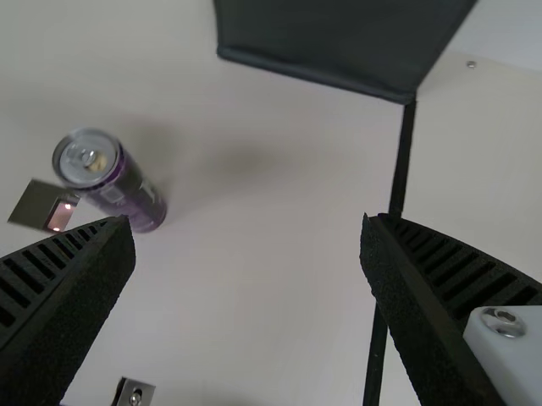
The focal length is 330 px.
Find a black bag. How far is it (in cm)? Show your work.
Pixel: (330, 41)
Opposite edges: (217, 52), (441, 52)
Apparent span = 441 - 217 = 224 px
Physical span ≈ 30.1 cm
Distance = focal length · physical span / apparent span = 330 · 30.1 / 224 = 44.3 cm
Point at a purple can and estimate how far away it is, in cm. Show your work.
Pixel: (132, 196)
Opposite edges: (95, 206), (128, 153)
Apparent span = √((128 - 95)² + (206 - 153)²) = 62 px
Physical span ≈ 5.7 cm
Distance = focal length · physical span / apparent span = 330 · 5.7 / 62 = 30.3 cm
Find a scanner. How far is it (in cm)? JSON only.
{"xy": [38, 205], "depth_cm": 40.6}
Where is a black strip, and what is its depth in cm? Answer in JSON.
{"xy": [402, 161], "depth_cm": 45.3}
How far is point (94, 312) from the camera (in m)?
0.087
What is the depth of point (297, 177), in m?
0.436
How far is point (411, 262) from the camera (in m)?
0.087
